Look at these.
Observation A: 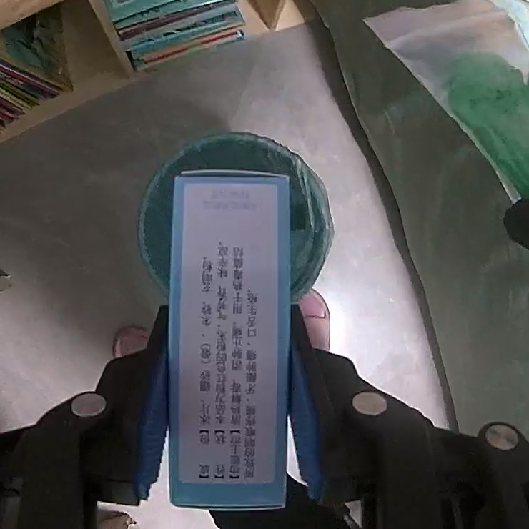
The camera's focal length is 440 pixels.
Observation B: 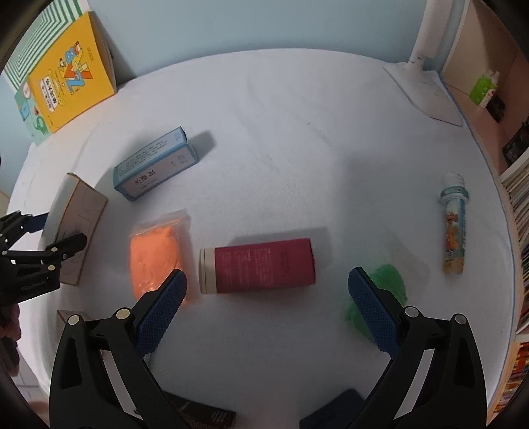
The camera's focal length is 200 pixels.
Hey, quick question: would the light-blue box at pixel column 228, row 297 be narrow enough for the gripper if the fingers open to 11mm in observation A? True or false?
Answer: False
